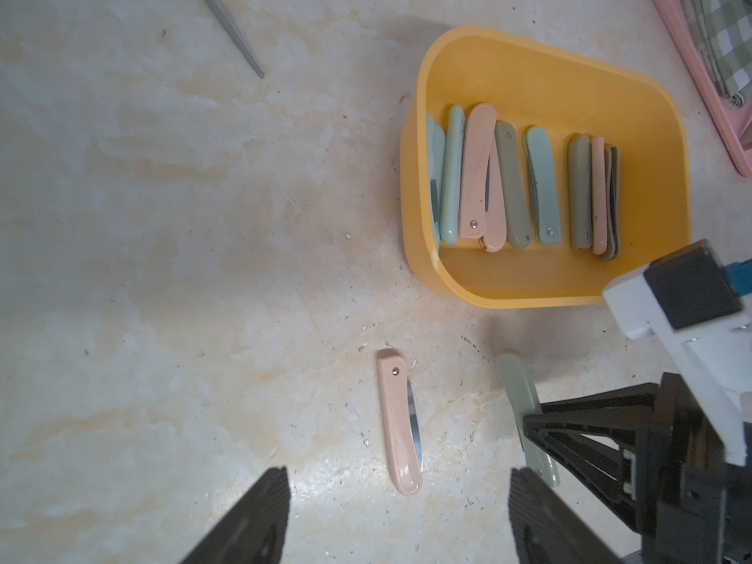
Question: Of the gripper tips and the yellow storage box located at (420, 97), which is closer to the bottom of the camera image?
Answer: The gripper tips.

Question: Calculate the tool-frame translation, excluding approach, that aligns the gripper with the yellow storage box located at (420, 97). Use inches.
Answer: right by 0.8, up by 3.9

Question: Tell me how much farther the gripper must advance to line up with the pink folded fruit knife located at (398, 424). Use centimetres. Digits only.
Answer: 10.2

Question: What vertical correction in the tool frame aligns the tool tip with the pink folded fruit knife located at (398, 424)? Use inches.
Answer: down by 3.9

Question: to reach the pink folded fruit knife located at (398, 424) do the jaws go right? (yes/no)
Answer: Yes.

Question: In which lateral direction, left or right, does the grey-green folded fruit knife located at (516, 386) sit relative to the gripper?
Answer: right

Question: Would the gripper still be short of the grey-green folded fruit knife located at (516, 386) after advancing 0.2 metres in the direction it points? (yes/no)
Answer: No.

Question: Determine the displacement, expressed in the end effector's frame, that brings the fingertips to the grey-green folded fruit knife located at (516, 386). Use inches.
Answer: right by 3.9, down by 3.2, forward by 4.7

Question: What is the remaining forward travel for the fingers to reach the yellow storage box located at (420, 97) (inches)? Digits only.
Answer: 5.9

